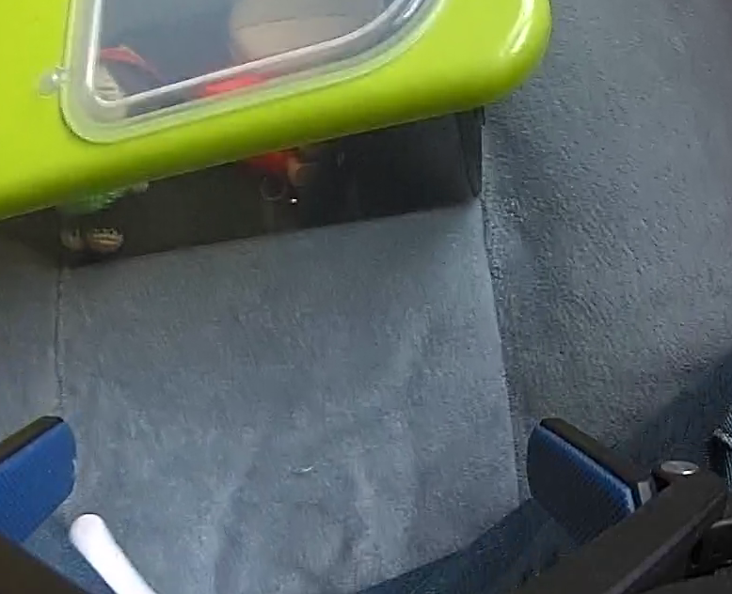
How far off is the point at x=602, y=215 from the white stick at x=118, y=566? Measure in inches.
13.1 in
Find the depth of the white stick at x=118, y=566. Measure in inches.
14.4 in
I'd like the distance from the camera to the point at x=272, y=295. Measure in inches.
15.9 in
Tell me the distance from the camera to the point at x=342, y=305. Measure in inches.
15.5 in
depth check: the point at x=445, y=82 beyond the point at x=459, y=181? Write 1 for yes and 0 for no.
0
